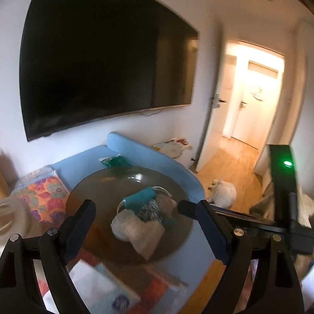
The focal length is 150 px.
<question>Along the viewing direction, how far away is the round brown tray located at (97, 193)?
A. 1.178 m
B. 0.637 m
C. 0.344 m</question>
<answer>C</answer>
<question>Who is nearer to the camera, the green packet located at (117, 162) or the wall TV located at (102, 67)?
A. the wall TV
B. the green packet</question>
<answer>A</answer>
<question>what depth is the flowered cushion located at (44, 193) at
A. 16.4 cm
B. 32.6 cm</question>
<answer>B</answer>
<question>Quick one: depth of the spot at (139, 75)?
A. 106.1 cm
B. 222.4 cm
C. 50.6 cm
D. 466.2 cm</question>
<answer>C</answer>
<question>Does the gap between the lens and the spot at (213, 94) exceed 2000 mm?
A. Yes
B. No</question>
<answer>B</answer>
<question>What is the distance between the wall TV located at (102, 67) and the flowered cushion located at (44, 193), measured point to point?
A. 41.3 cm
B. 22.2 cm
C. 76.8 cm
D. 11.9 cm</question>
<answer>A</answer>
